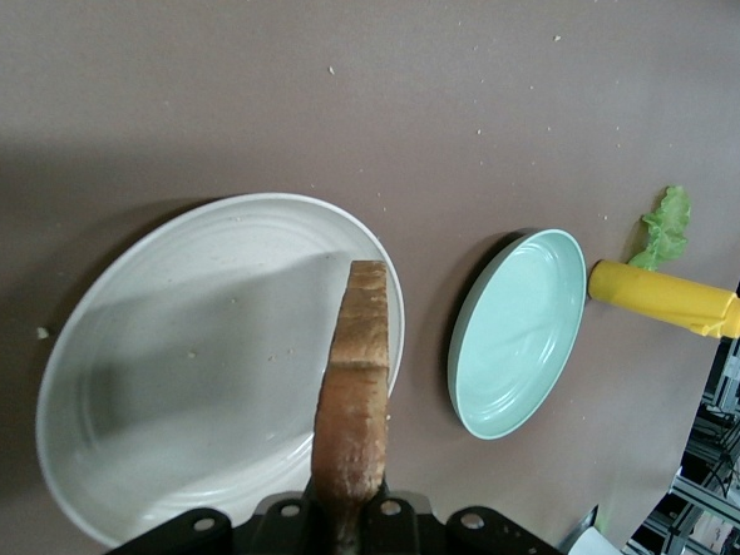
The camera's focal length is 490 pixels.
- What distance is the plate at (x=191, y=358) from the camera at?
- 0.244 m
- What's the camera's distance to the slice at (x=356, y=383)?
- 0.132 m
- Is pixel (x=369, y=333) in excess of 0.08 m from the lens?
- Yes
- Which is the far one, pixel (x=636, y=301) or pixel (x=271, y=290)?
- Pixel (x=636, y=301)
